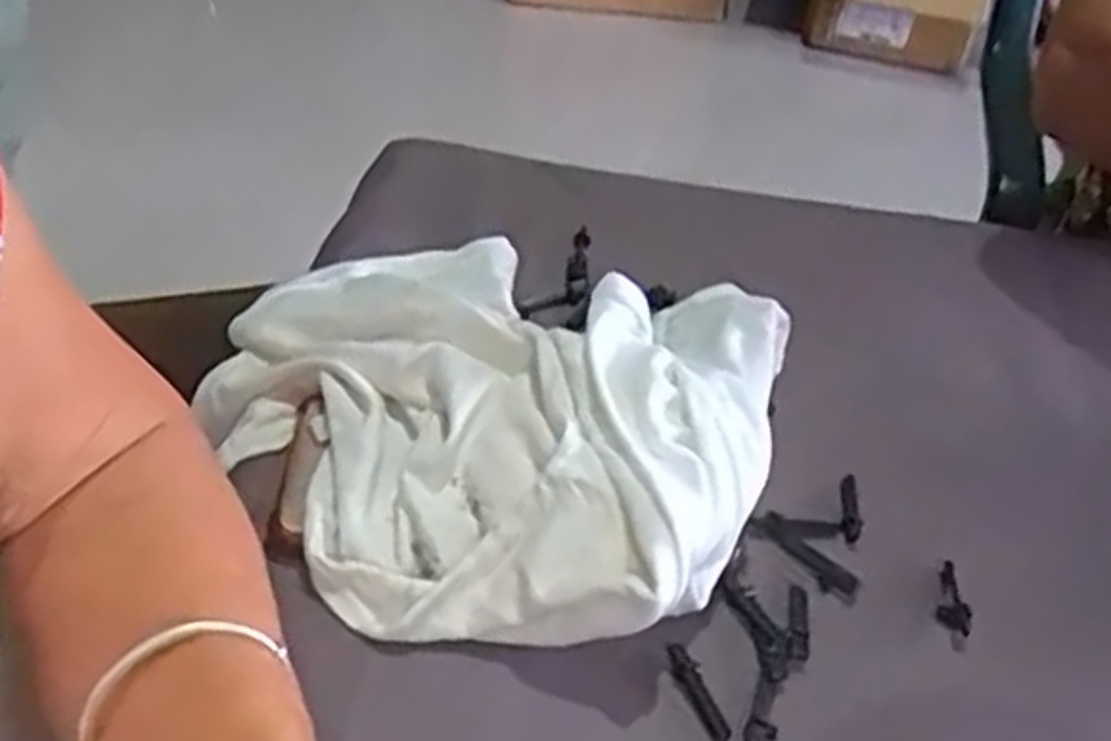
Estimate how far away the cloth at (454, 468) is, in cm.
44.0
